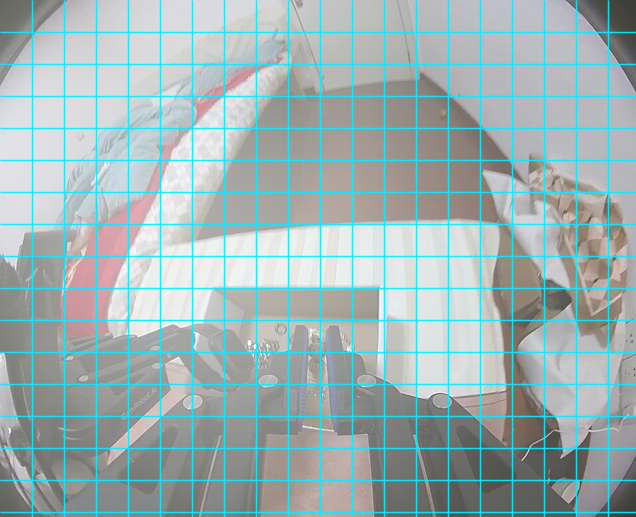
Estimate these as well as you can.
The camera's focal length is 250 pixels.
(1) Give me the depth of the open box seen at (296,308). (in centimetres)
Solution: About 26.4 centimetres.
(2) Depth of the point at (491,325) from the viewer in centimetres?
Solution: Maybe 21.6 centimetres.
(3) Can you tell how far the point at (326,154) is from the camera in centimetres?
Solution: That's 120.0 centimetres.
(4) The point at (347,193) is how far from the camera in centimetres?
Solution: Looks like 101.0 centimetres.
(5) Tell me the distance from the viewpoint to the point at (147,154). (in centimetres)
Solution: That's 53.8 centimetres.
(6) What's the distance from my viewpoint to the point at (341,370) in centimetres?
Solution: About 8.3 centimetres from the camera.
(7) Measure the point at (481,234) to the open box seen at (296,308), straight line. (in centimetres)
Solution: Straight line: 26.9 centimetres.
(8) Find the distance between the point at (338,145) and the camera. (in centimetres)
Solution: Its depth is about 121.4 centimetres.
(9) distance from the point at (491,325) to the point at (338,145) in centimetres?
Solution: The distance is about 124.5 centimetres.
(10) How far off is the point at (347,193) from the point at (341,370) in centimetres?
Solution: 100.4 centimetres
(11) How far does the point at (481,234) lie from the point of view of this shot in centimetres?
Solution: It's 28.3 centimetres away.
